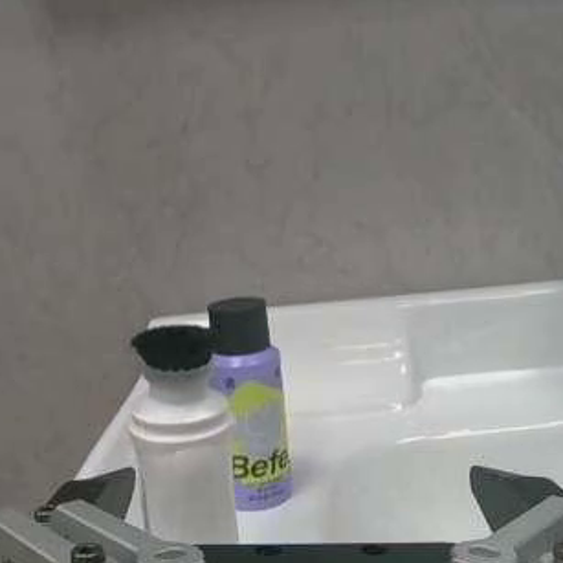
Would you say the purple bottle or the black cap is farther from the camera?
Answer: purple bottle
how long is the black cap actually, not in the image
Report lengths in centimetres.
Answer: 2.8
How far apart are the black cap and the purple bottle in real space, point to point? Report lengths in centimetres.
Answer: 15.3
